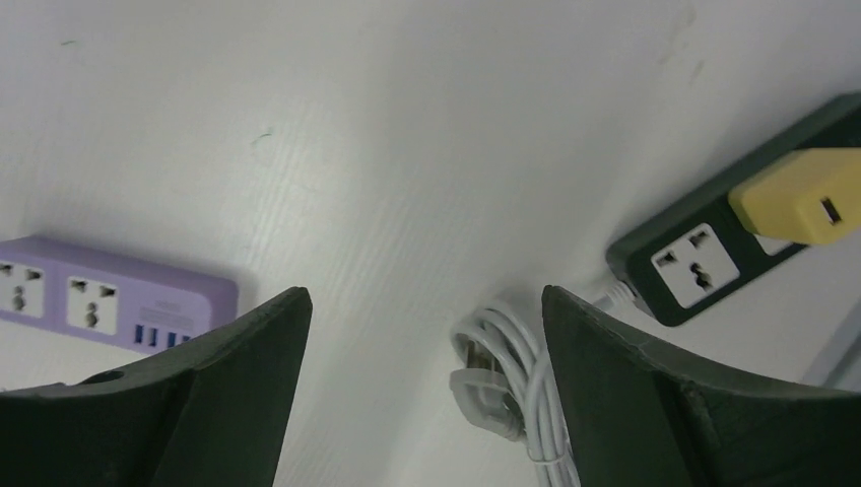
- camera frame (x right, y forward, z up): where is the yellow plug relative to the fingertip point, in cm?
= [15.4, 3.1, 3.4]
